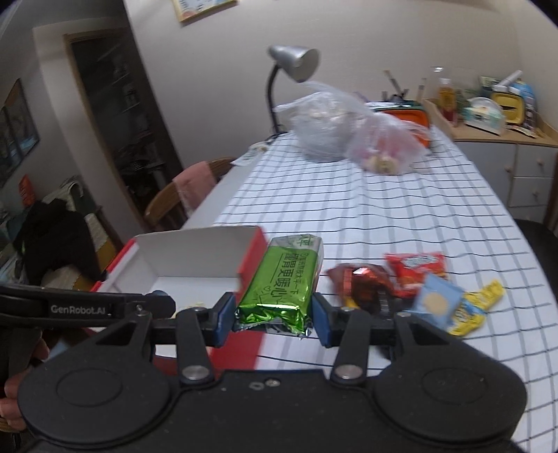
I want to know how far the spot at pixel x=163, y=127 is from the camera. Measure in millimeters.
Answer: 2489 millimeters
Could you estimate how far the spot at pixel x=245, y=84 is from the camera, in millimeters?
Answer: 1019 millimeters
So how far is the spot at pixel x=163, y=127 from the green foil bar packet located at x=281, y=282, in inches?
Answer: 114.8 inches
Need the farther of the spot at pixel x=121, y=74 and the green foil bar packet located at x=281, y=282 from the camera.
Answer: The spot at pixel x=121, y=74
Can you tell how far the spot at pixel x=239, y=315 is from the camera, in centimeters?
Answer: 13.1 centimeters
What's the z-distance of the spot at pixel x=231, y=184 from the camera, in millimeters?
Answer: 804 millimeters
